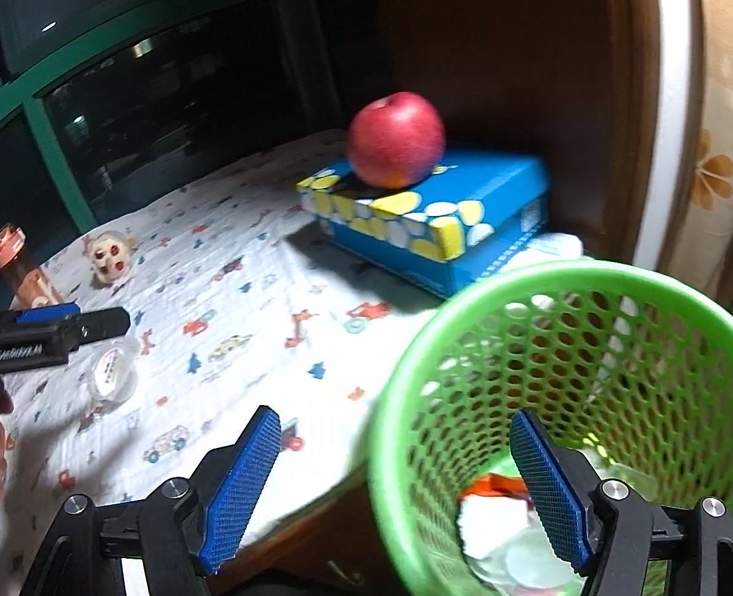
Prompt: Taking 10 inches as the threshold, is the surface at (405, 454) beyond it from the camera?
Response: No.

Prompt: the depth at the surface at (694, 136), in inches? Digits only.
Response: 14.8

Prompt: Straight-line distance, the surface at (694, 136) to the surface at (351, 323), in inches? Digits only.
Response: 23.0

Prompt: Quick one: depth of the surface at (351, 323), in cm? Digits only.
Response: 33.5

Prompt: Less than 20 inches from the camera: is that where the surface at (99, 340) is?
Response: Yes.

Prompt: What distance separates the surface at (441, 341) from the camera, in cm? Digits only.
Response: 23.0

